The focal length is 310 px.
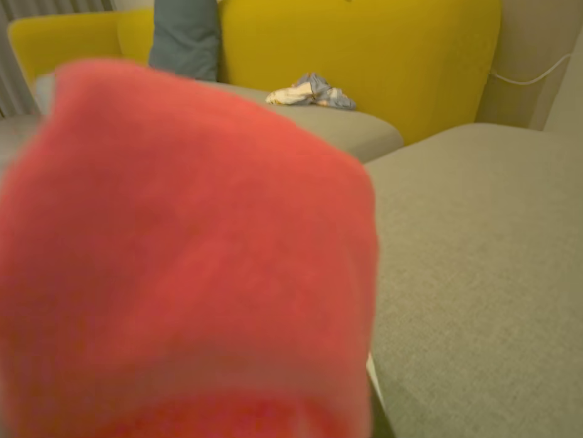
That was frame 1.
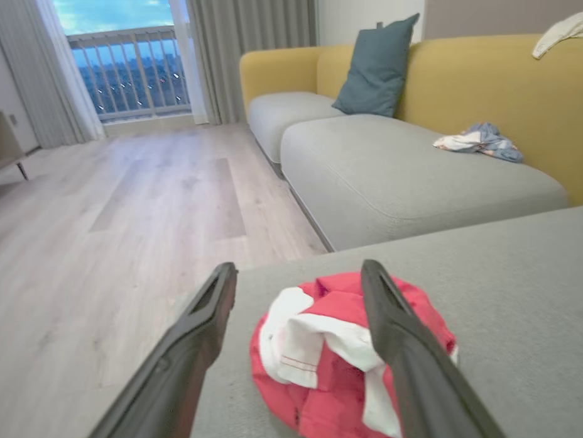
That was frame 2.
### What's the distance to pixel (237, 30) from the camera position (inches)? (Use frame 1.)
46.5in.

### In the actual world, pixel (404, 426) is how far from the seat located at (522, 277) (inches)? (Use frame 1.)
7.2in.

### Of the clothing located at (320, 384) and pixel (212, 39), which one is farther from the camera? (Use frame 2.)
Pixel (212, 39).

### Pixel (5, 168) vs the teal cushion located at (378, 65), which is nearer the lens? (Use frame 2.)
The teal cushion located at (378, 65).

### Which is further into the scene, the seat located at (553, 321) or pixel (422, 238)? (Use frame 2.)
Pixel (422, 238).

